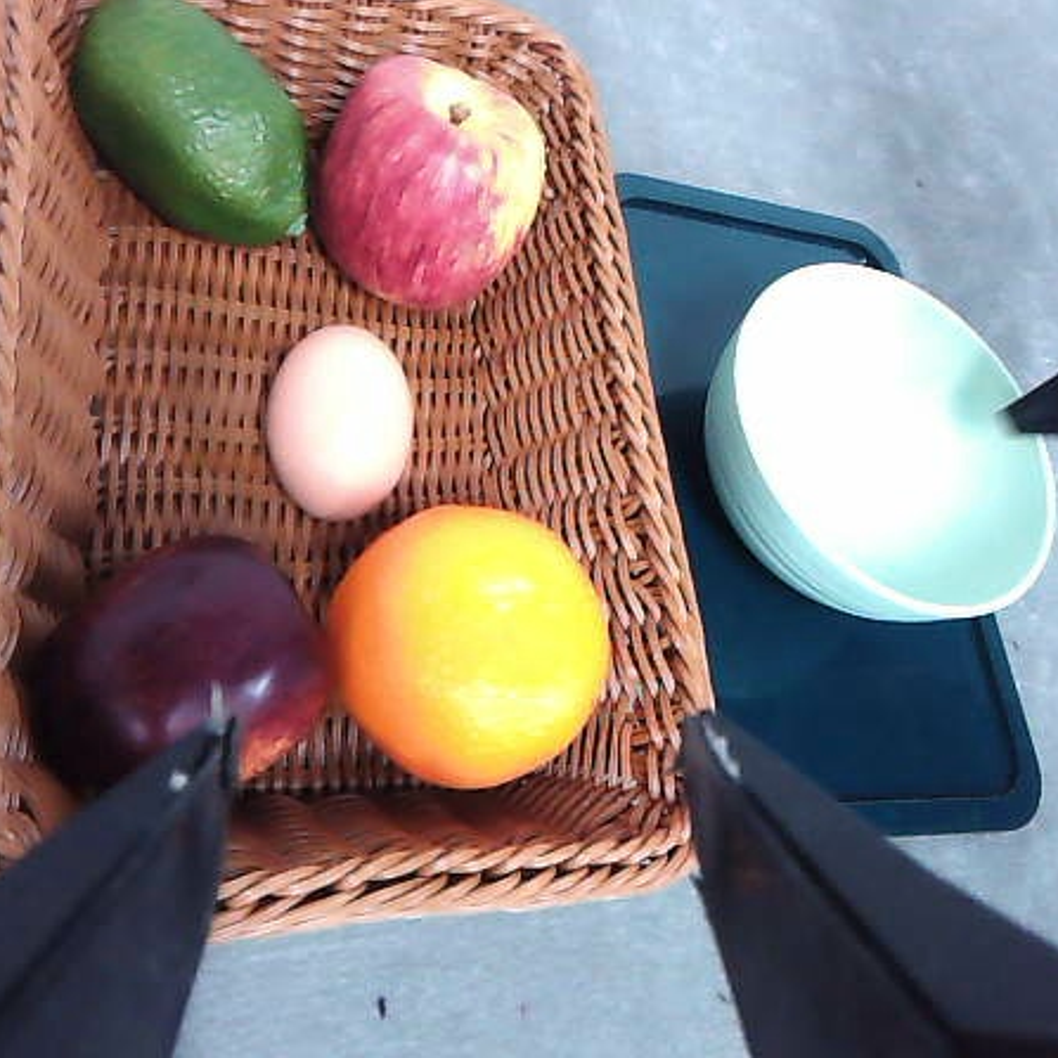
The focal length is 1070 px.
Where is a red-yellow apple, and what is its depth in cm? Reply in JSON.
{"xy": [431, 169], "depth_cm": 31.9}
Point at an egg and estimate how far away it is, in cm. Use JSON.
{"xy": [337, 405], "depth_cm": 30.9}
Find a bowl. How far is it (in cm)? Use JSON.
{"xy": [874, 472], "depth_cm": 43.9}
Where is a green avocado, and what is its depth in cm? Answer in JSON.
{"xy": [185, 112], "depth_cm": 31.4}
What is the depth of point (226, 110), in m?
0.32
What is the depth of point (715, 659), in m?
0.39
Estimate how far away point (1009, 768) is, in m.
0.42
